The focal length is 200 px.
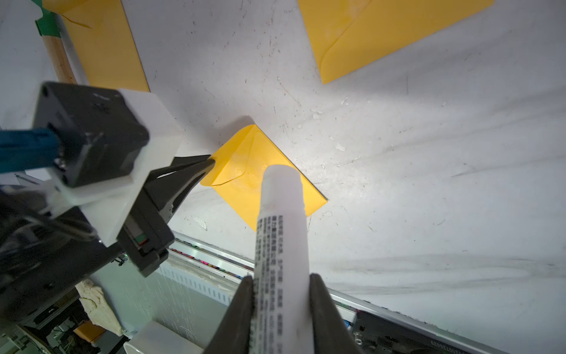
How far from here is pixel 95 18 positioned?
0.231m

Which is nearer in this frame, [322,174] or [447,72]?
[447,72]

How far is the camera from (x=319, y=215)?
0.749 ft

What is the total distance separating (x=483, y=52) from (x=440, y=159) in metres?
0.073

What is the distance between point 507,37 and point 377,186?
4.92 inches

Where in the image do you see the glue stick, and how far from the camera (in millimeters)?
[282, 220], 89 millimeters

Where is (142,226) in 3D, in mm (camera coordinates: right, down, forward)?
(-96, 35, 140)

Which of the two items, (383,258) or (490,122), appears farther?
(383,258)

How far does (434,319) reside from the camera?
0.747ft

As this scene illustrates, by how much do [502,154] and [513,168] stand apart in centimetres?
1.4

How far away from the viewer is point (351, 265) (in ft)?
0.784

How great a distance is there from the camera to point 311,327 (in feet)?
0.226

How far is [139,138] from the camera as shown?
0.299 feet

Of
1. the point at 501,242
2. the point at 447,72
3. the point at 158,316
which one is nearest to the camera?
the point at 447,72

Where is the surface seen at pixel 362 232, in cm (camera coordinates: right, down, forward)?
(9.0, 6.0, 21.7)

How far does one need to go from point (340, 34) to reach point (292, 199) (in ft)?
0.441

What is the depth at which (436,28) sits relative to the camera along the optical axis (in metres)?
0.136

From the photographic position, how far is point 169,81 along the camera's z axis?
0.751ft
